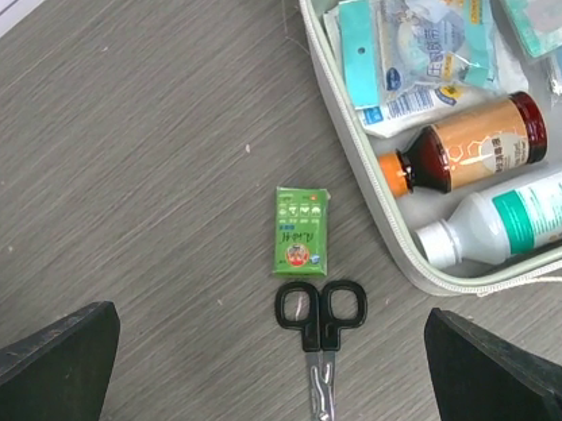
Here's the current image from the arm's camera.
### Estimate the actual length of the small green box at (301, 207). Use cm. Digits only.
5.7

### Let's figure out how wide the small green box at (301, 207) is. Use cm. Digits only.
3.4

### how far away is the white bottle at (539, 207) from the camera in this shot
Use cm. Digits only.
29.4

